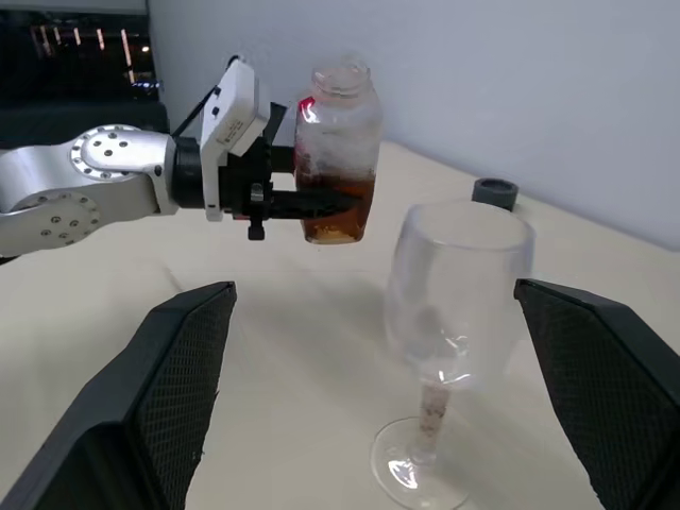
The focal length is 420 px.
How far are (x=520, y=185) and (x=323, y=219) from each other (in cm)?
47.1

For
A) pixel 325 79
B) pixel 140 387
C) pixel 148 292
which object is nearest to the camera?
pixel 140 387

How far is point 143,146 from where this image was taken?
28.7 cm

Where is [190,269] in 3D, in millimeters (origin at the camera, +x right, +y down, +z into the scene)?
(-158, 15, 456)

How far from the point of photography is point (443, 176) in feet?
2.36

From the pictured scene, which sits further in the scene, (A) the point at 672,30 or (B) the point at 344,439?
(A) the point at 672,30

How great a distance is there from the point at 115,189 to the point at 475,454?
0.30 metres

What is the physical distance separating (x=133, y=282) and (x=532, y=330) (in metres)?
0.42

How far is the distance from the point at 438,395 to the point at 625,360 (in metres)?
0.18

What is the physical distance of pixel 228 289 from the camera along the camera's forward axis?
0.318 ft

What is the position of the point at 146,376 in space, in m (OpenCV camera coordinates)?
(-0.029, 0.018, 0.062)

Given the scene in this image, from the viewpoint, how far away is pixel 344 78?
25.4cm

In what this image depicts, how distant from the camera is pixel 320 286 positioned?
435mm

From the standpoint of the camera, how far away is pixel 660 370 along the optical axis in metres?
0.06

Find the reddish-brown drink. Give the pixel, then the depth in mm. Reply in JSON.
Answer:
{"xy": [340, 228], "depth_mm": 336}

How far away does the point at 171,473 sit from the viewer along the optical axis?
0.07m

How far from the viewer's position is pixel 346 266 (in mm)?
467

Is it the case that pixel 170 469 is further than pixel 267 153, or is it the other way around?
pixel 267 153
